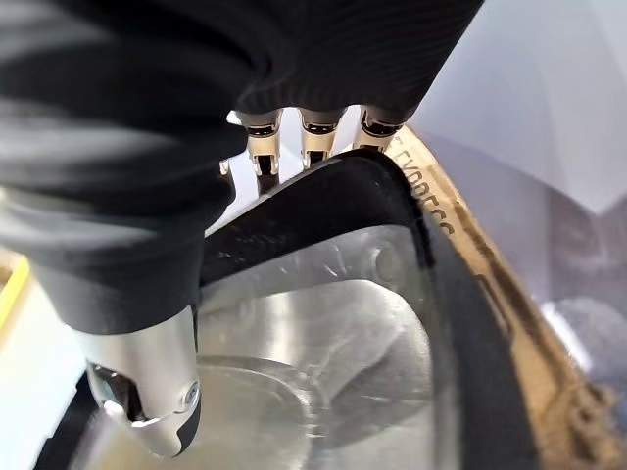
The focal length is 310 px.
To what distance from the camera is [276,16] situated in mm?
50

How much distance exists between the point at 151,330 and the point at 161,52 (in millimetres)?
53

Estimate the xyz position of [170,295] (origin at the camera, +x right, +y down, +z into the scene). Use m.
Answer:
(-0.027, 0.010, 0.066)

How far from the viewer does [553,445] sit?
107 mm

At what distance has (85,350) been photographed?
6.8 centimetres

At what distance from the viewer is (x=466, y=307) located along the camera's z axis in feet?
0.383

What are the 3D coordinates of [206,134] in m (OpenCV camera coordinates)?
(-0.016, -0.020, 0.053)

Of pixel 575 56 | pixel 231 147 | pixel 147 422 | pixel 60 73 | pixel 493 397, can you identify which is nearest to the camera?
pixel 60 73

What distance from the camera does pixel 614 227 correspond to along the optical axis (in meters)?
0.129

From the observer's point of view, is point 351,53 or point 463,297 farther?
point 463,297

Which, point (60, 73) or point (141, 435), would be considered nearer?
point (60, 73)

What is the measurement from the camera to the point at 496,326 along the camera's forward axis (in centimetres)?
12.0

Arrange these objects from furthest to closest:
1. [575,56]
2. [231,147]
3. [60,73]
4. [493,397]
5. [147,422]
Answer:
[575,56]
[493,397]
[147,422]
[231,147]
[60,73]

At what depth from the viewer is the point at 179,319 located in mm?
72

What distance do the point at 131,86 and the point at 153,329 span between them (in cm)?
4.9

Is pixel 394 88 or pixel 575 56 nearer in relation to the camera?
pixel 394 88

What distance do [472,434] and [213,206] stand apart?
111 mm

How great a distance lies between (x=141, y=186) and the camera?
49 millimetres

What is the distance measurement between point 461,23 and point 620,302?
0.128m

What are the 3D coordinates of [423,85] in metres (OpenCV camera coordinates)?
(0.035, -0.046, 0.087)

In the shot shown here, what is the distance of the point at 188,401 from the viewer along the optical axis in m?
0.086

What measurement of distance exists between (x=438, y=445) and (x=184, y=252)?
0.131 metres

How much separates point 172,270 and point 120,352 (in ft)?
0.076
